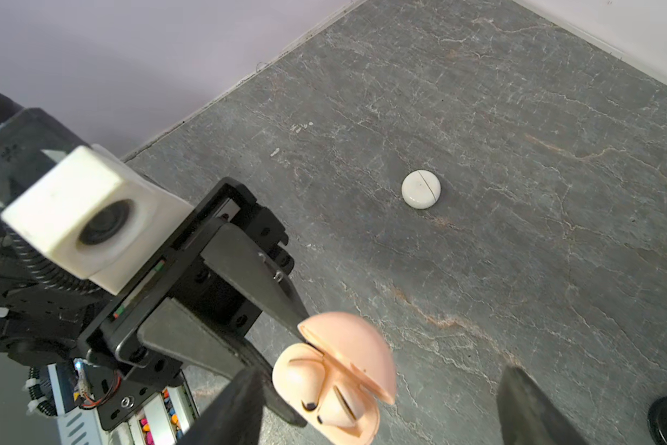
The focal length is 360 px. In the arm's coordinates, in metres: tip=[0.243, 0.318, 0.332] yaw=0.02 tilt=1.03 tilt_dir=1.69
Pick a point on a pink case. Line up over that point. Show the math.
Pink case: at (332, 391)
Spot straight below the gripper: (397, 399)
Error right in the picture ≈ -0.024 m
Error up in the picture ≈ 0.003 m
Picture right, in the arm's axes = (cos(yaw), sin(yaw)) = (cos(0.02), sin(0.02)) = (1.000, 0.020)
Picture up, in the arm's axes = (-sin(yaw), cos(yaw)) = (-0.020, 1.000)
Move = error right × picture right + error up × picture up = -0.024 × (1.000, 0.020) + 0.003 × (-0.020, 1.000) = (-0.024, 0.003) m
Goal = tip + move = (0.243, 0.318) + (-0.024, 0.003) = (0.219, 0.321) m
Length of the move = √((-0.024)² + 0.003²) = 0.024 m
Lined up to begin with (within 0.02 m)? 0.024 ≥ 0.02, so no
